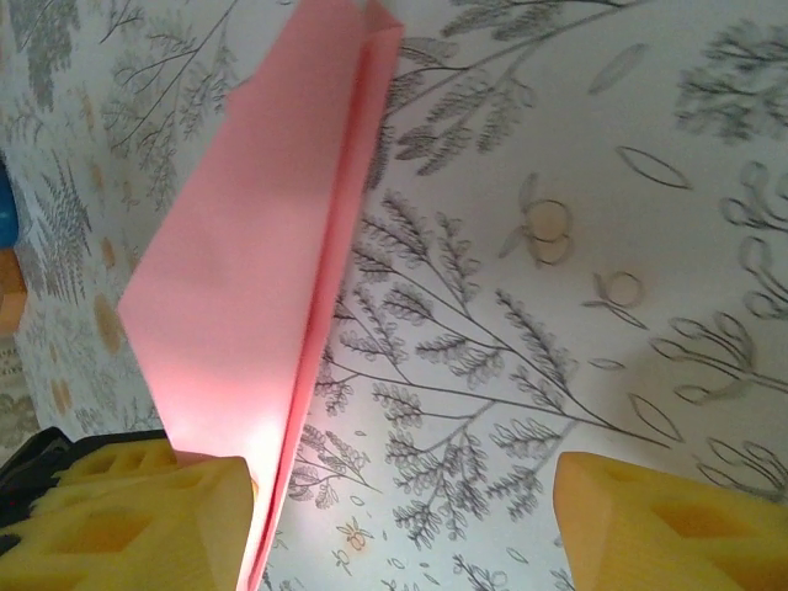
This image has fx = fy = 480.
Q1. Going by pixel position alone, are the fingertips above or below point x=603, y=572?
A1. above

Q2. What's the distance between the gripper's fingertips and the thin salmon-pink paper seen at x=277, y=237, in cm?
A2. 7.1 centimetres

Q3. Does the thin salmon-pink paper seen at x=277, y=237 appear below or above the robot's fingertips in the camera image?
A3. above

